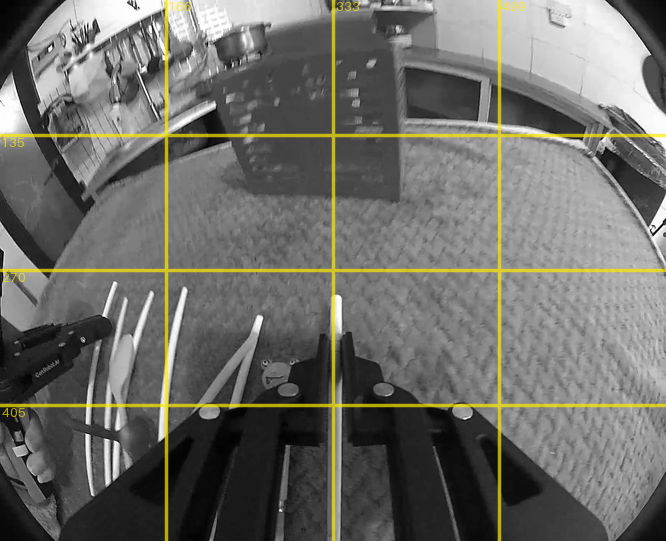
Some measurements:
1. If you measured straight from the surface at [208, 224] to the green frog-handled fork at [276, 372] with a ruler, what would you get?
17.7 cm
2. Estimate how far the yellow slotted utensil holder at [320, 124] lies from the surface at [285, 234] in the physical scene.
9.3 cm
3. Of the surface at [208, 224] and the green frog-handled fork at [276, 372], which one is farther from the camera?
the surface at [208, 224]
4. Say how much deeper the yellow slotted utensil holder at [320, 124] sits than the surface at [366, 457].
6.5 cm
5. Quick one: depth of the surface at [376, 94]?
13.9 cm
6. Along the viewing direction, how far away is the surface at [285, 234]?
20.7 cm
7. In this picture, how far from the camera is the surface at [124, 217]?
31.4 cm
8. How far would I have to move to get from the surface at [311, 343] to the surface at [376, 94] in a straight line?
16.7 cm
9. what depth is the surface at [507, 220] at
17.8 cm
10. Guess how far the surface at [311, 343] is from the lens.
14.8 cm
